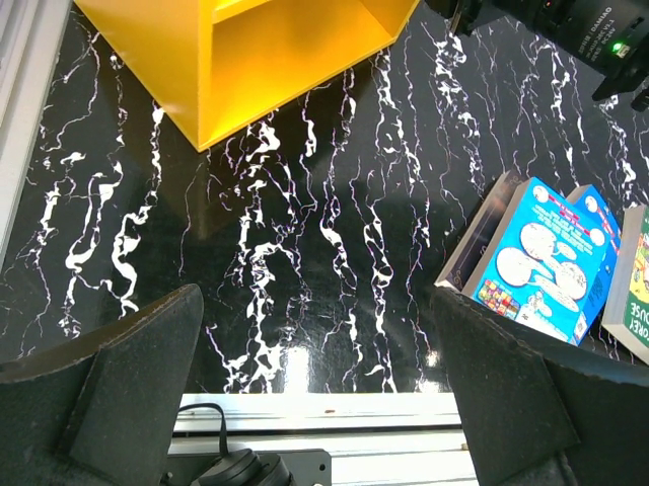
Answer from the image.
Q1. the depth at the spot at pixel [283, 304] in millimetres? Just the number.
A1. 425

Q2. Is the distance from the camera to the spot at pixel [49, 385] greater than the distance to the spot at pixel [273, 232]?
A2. no

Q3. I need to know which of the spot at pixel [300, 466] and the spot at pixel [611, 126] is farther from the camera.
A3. spot at pixel [611, 126]

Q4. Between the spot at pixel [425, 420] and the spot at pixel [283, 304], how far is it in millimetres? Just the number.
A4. 203

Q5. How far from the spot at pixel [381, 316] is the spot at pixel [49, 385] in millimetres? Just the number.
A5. 409

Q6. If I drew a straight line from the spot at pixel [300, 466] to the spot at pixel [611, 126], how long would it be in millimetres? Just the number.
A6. 734

